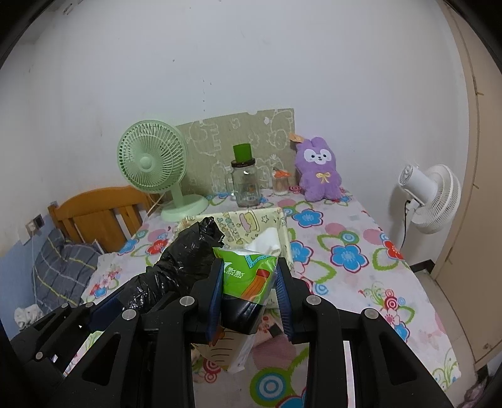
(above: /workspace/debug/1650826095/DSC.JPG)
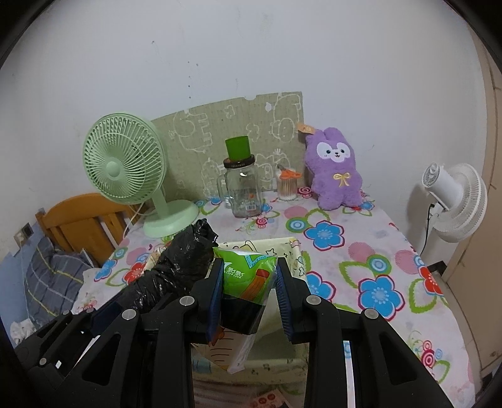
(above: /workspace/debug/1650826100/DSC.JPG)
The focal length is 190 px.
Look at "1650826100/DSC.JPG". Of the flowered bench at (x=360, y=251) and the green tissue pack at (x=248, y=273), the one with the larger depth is the flowered bench.
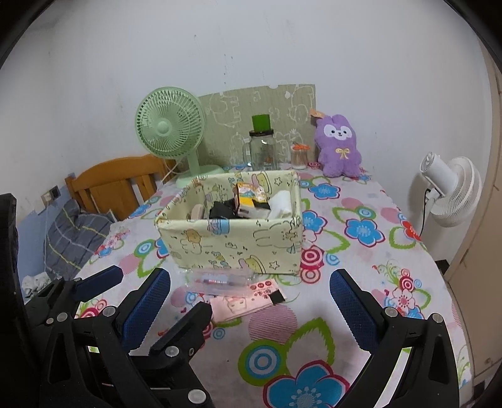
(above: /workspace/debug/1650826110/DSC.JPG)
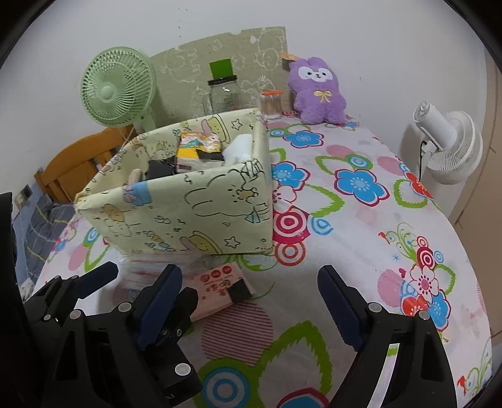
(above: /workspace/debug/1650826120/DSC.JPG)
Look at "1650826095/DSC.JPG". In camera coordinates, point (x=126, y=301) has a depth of 100 millimeters.
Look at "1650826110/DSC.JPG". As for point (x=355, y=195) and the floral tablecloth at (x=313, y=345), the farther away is point (x=355, y=195).
